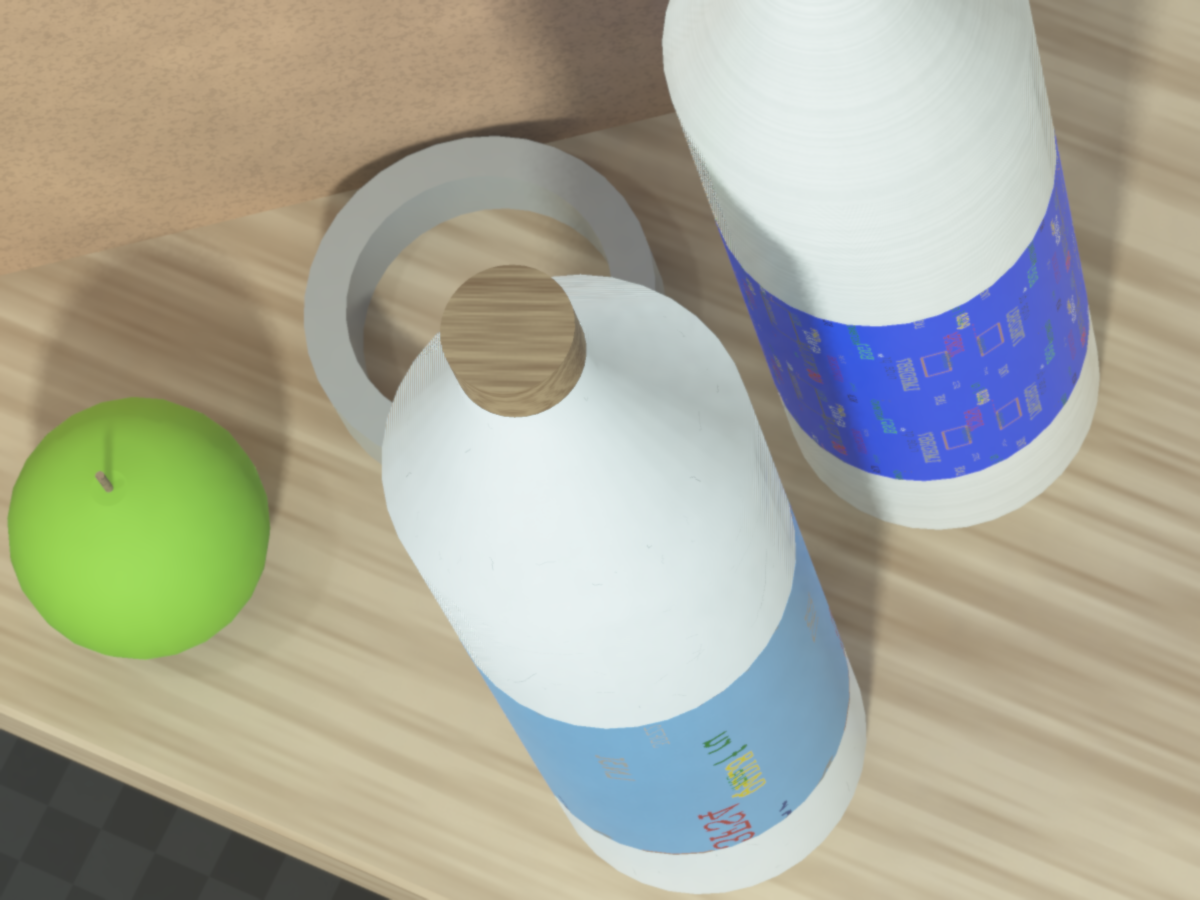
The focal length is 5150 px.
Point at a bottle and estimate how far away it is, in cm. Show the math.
Pixel: (627, 575)
Opposite edges: (475, 665), (780, 482)
Span in pixels = √((780 − 475)² + (665 − 482)²) = 356 px
Actual span ≈ 8.7 cm
Depth = focal length × actual span ÷ span in pixels = 5150 × 8.7 ÷ 356 = 125.9 cm
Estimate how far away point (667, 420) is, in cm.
116.4
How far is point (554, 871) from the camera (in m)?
1.41
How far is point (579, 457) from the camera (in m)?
1.15
